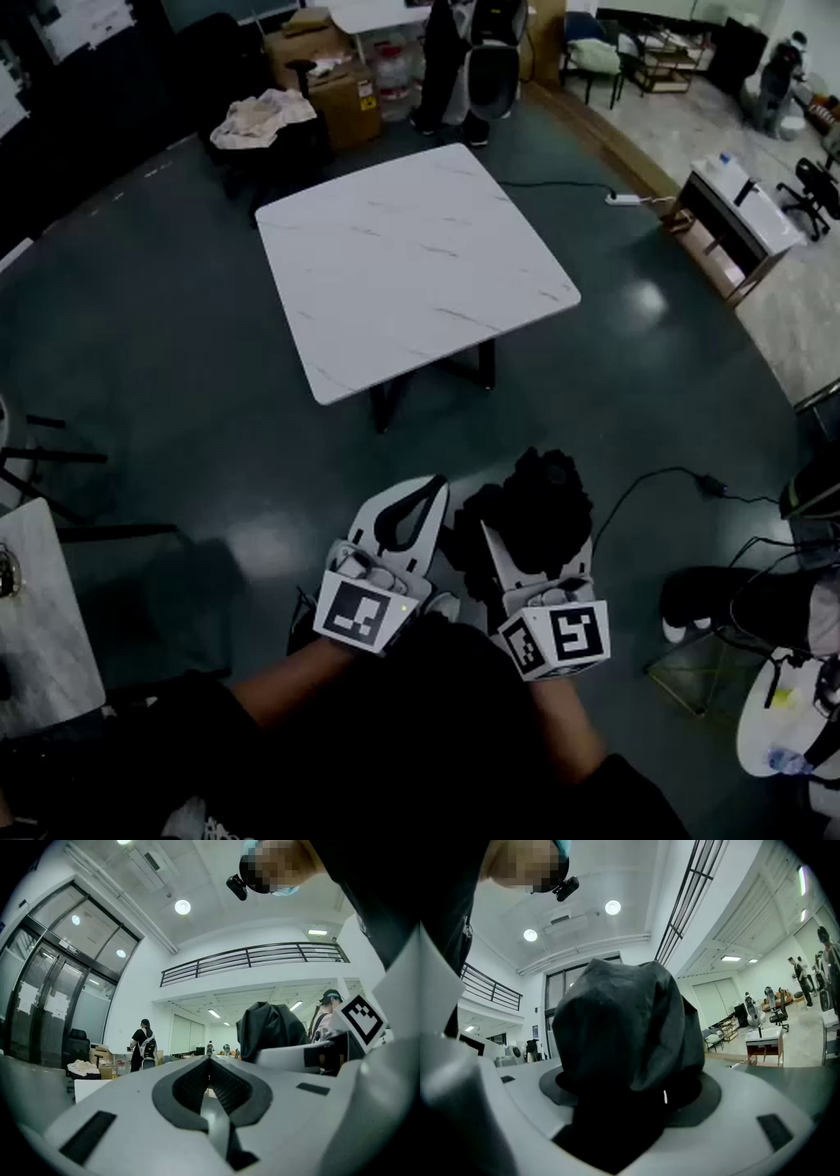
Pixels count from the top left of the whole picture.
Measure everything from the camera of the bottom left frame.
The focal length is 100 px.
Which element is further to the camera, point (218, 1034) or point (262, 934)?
point (218, 1034)

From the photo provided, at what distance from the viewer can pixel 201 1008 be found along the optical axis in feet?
12.775

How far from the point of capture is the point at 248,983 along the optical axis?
6.933 ft

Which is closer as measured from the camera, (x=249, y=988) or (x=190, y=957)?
(x=249, y=988)

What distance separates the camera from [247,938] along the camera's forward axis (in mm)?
2748

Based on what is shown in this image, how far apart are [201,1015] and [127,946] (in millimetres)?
4606

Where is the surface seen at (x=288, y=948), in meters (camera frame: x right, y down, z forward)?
(2.240, -1.699, 2.108)

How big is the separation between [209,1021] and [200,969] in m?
4.543

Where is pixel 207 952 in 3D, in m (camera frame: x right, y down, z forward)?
(-0.099, -1.918, 3.170)

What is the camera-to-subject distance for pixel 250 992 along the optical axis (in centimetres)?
288.1

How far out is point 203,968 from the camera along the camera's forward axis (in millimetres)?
2930

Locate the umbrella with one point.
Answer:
[269,1027]

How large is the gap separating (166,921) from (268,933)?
140.44 inches

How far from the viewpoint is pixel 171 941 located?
358.2 cm

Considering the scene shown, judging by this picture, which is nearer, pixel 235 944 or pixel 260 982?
pixel 260 982

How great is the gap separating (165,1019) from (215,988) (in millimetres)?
2532

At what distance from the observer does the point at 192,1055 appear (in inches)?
208.50

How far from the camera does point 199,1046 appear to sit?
5951 millimetres
